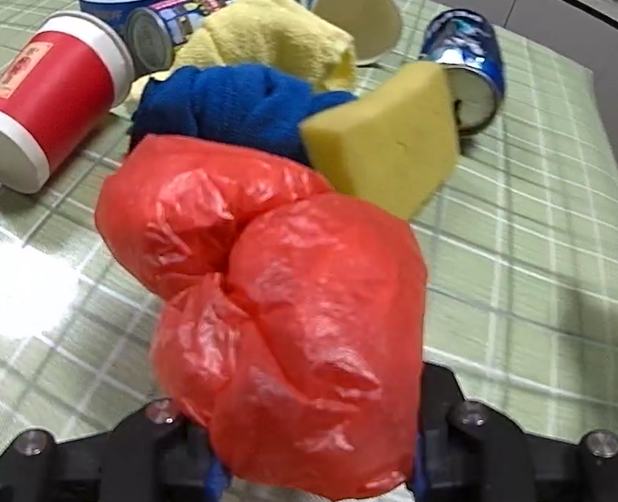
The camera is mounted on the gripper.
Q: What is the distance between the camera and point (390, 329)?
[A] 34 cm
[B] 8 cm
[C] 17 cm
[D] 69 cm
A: [B]
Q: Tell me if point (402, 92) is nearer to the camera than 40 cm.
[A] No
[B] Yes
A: [B]
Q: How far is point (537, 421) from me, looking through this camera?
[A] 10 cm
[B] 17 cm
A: [B]
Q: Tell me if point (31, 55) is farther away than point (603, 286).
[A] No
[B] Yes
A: [A]
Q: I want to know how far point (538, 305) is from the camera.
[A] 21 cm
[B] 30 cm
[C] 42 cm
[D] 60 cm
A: [A]
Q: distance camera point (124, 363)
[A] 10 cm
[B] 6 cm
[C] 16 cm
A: [C]
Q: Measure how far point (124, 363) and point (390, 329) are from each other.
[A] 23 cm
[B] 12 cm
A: [B]
